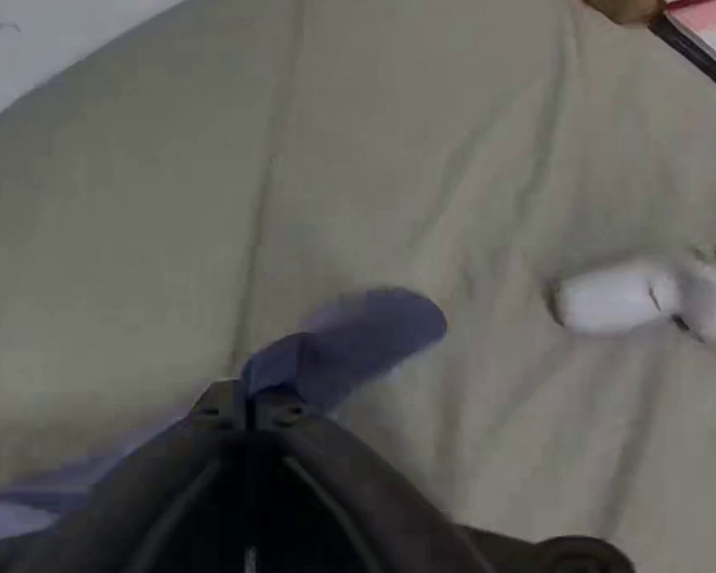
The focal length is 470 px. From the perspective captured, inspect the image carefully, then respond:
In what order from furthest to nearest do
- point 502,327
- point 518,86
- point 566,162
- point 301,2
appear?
1. point 301,2
2. point 518,86
3. point 566,162
4. point 502,327

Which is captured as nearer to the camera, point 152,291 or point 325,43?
point 152,291

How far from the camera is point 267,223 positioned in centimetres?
39.6

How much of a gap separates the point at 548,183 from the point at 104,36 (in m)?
0.932

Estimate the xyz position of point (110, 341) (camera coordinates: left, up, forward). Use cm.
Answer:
(21.8, -5.7, 38.1)

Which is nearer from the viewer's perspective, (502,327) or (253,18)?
(502,327)

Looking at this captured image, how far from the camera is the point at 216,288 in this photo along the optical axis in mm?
379

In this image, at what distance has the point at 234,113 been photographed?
49.6 cm

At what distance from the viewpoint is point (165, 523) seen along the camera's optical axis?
65mm

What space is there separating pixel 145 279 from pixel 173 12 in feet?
2.131

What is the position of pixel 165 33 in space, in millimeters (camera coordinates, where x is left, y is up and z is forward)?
(336, 454, 703)

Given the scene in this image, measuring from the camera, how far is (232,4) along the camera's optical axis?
0.672m

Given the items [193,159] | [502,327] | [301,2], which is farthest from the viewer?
[301,2]

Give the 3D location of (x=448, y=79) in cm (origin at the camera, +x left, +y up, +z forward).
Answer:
(-9.5, 19.3, 42.1)

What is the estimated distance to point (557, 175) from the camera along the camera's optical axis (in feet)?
1.112

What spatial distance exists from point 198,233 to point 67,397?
19.8 cm

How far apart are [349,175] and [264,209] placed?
8.2cm

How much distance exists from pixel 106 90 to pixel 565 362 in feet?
2.529

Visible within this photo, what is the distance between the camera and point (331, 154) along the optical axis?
415 millimetres

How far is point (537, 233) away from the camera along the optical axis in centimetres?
32.3

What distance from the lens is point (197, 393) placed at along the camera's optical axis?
0.333 m

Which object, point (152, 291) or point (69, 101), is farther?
point (69, 101)

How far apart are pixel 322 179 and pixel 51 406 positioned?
0.327m
